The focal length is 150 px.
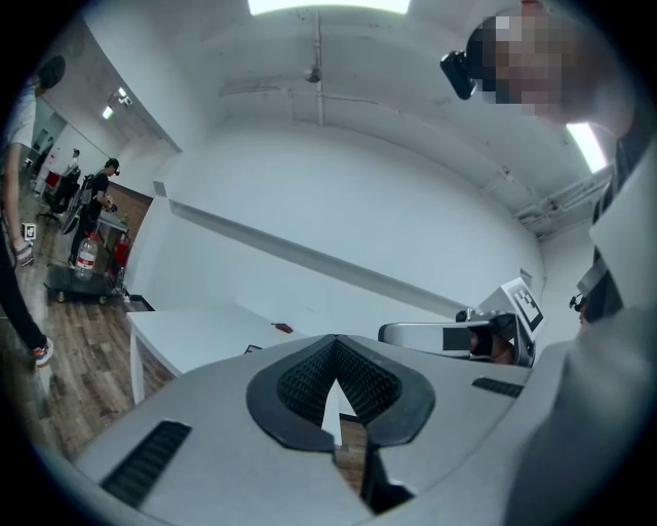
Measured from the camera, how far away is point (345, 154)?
130.7 centimetres

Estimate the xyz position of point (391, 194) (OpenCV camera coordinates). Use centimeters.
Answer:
(52.9, -56.8, 121.7)

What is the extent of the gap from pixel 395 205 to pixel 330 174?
629 millimetres

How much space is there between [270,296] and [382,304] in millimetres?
907

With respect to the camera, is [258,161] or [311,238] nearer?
[311,238]

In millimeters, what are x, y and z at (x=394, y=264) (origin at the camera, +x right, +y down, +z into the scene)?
(483, 27, 1104)

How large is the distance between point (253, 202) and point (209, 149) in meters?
1.17

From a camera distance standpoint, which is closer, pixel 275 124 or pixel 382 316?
pixel 382 316

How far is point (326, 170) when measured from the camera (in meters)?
1.27

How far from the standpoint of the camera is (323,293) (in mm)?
1205

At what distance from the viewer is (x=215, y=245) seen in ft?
4.15

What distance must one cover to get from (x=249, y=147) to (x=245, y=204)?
76.5cm

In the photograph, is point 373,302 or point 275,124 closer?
point 373,302

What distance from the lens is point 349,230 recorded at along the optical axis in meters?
1.15

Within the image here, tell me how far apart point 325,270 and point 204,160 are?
6.142ft

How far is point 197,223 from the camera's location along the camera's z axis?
1.30m

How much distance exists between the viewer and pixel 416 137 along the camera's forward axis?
3.927 ft

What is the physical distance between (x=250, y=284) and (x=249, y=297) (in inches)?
4.43

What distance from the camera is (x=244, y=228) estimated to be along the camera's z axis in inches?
50.39

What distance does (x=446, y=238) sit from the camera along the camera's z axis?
1149 millimetres

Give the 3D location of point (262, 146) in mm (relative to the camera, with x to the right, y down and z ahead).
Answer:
(-709, -1205, 1336)
